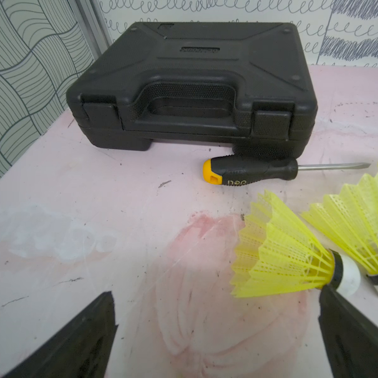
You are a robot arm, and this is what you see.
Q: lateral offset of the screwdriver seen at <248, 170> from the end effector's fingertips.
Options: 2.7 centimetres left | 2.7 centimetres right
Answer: 2.7 centimetres right
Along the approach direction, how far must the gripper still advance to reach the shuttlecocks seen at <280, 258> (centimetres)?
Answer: 2.3 centimetres
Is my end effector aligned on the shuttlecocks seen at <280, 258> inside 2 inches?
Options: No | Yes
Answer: Yes
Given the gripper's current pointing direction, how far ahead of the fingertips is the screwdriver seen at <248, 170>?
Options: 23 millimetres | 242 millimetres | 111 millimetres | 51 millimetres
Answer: 111 millimetres
